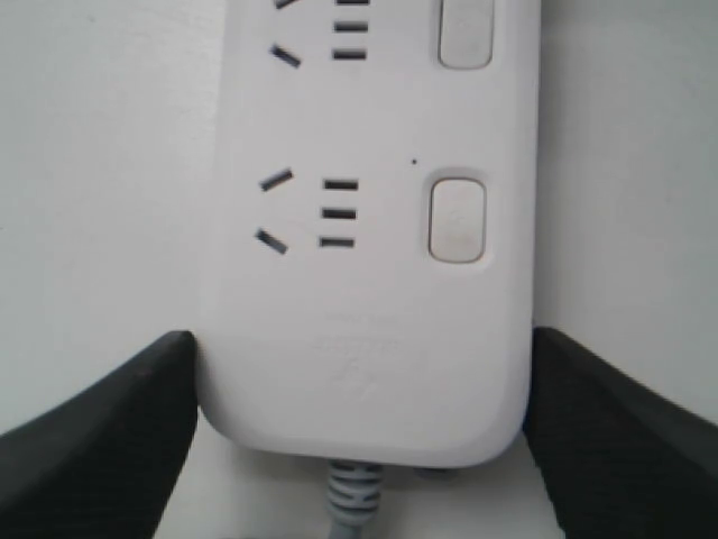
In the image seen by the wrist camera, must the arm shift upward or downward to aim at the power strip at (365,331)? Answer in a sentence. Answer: I'd say up.
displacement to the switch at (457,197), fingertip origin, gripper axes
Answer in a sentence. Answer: The switch at (457,197) is 1.9 cm right, 4.1 cm up and 0.9 cm forward.
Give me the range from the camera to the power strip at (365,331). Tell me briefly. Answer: 11.1 cm.
